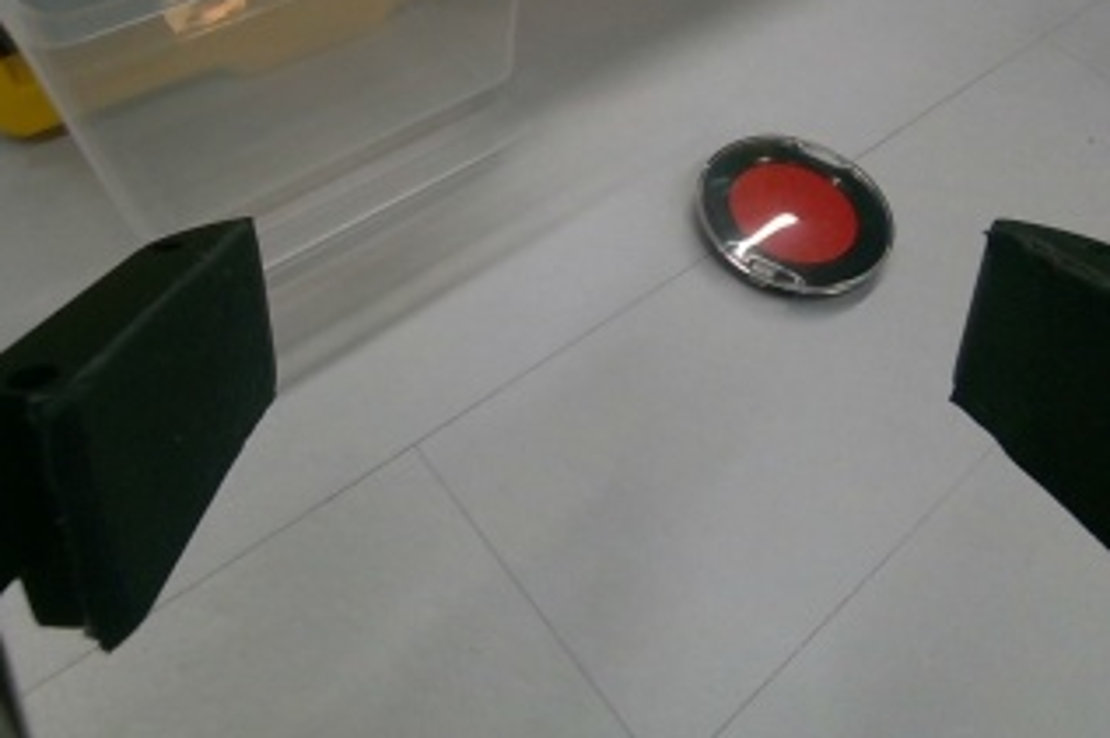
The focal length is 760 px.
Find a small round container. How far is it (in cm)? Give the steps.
Pixel: (793, 204)
Endpoints: (702, 216), (891, 216)
Size in the image = 891 - 702 = 189 px
Actual size: about 6.1 cm
Distance from the camera = focal length * actual size / size in the image = 760 * 6.1 / 189 = 24.5 cm
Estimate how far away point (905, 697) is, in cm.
16.7
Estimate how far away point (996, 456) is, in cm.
20.3
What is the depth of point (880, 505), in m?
0.192
